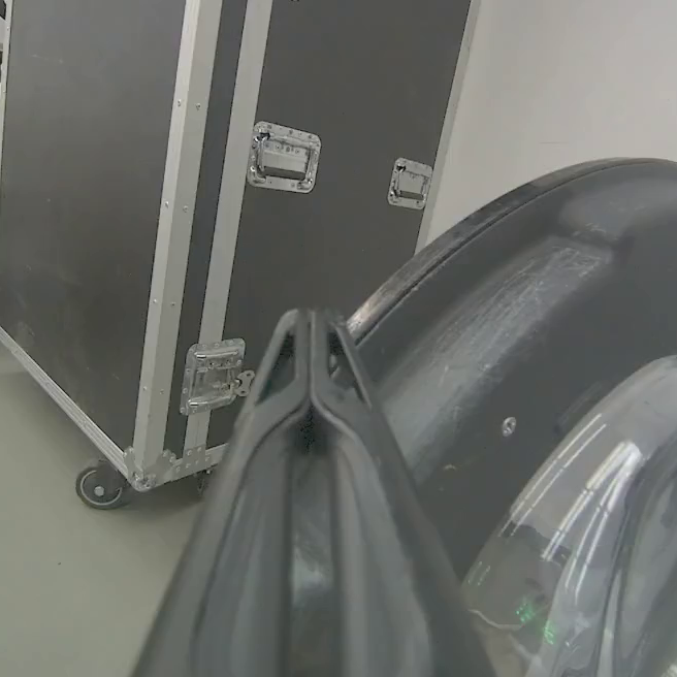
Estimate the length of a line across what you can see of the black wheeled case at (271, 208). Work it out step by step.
Real span: about 98.4 cm
Opposite edges: (1, 192), (422, 218)
Apparent span = sqrt((422 - 1)^2 + (218 - 192)^2) = 422 px
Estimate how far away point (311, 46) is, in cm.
79.4
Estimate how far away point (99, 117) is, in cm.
85.6
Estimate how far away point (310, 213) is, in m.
0.909
